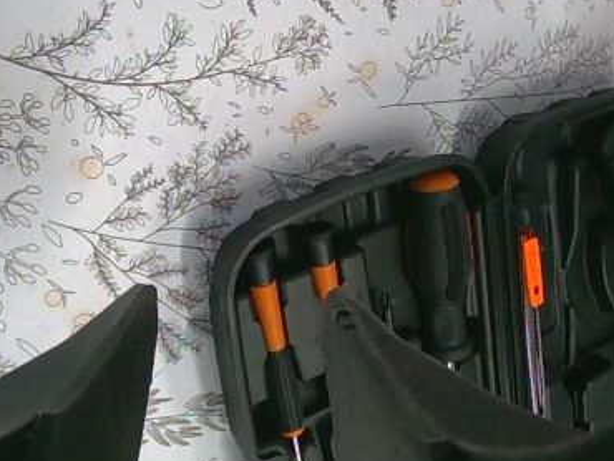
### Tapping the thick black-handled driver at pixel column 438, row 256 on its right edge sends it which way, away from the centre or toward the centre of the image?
Toward the centre.

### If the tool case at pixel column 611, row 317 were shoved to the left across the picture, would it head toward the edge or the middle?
The middle.

